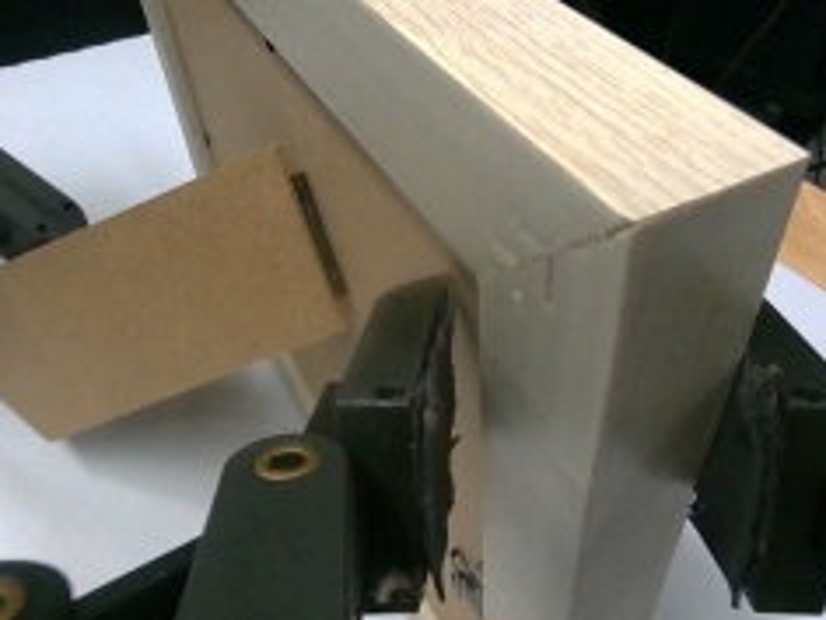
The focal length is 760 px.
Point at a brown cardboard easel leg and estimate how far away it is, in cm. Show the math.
Pixel: (176, 292)
Endpoints: (110, 219), (178, 391)
Apparent size = √((178 − 110)² + (391 − 219)²) = 185 px
Actual size ≈ 5.2 cm
Distance = focal length × actual size ÷ apparent size = 760 × 5.2 ÷ 185 = 21.4 cm
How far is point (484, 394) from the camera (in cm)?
9.5
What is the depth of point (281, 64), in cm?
17.2
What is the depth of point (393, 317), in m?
0.090
